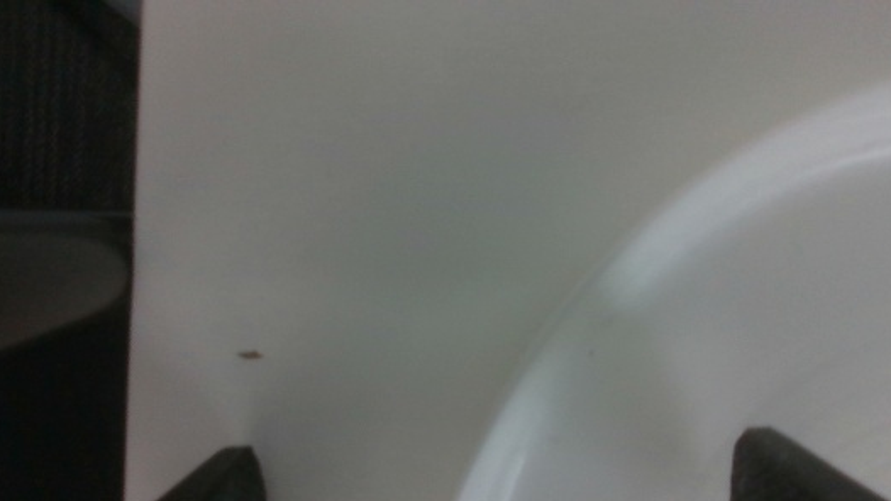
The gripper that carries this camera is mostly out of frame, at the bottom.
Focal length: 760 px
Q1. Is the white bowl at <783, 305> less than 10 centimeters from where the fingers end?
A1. yes

